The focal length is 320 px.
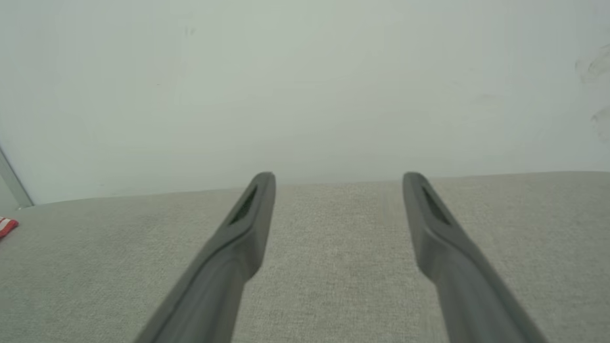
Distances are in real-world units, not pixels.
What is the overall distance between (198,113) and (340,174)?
1.094ft

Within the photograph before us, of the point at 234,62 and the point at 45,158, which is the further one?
the point at 45,158

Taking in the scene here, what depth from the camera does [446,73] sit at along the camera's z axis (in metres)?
0.56

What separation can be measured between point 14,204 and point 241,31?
2.734ft

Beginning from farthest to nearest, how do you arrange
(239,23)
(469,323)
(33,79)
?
(33,79)
(239,23)
(469,323)

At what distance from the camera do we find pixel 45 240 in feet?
1.58

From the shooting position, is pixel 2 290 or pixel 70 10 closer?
pixel 2 290

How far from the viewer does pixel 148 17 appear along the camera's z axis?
0.64 meters

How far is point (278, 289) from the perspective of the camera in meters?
0.30

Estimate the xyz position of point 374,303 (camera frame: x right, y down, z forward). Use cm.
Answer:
(5.8, 11.1, 26.7)

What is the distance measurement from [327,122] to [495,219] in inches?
15.19

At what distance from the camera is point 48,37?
71.4 centimetres

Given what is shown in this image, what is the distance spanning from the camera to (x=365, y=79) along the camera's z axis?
59.7 centimetres

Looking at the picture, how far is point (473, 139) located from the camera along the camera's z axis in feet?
1.96

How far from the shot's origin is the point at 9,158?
906mm

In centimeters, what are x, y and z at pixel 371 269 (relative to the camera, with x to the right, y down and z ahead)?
(6.3, 9.2, 30.2)

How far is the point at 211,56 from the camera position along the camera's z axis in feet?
2.13

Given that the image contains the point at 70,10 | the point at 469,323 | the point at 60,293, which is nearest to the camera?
the point at 469,323

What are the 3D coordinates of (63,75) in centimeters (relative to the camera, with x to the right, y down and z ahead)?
(-54.2, -21.6, 74.8)

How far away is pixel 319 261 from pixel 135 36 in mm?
616

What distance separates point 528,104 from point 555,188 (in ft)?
0.79

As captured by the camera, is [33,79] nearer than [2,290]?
No

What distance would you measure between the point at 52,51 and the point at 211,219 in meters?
0.61
